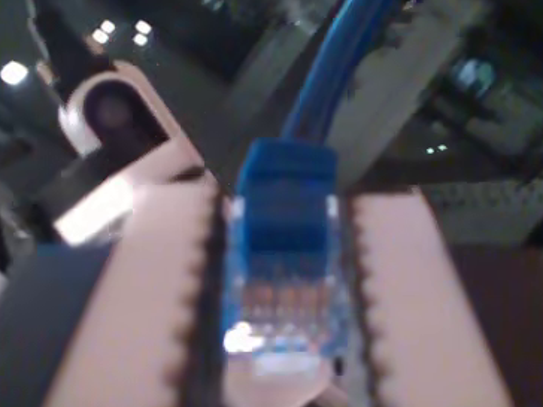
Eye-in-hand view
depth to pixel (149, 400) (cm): 8
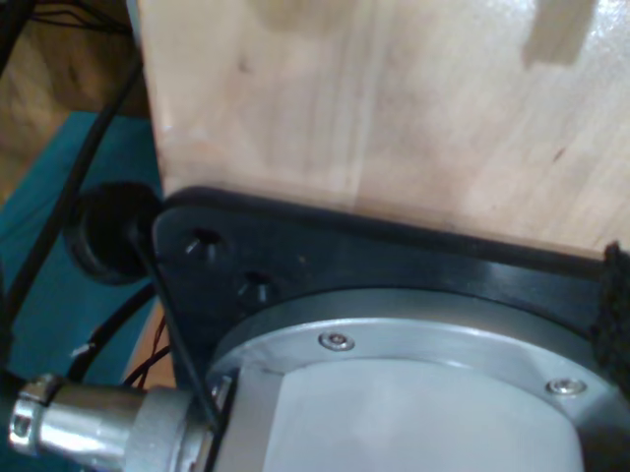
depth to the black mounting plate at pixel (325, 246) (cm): 12
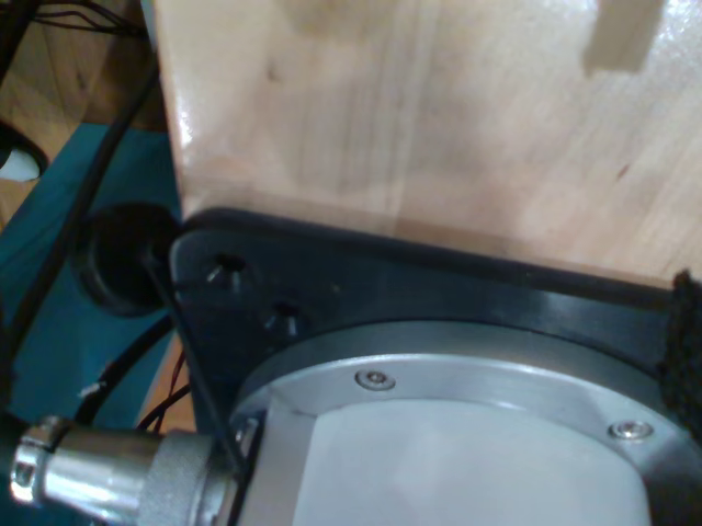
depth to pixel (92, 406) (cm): 19
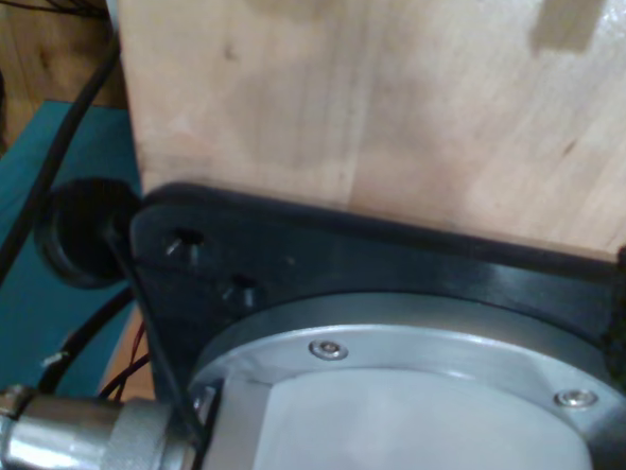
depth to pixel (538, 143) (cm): 10
